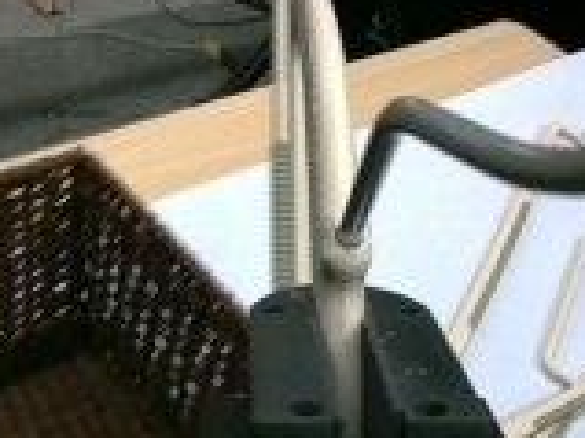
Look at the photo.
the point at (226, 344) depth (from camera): 32.2 centimeters
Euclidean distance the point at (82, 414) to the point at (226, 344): 10.9 centimeters
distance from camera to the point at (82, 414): 38.5 centimeters
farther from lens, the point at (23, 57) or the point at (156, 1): the point at (156, 1)
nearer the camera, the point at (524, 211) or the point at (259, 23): the point at (524, 211)
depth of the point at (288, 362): 9.0 centimeters
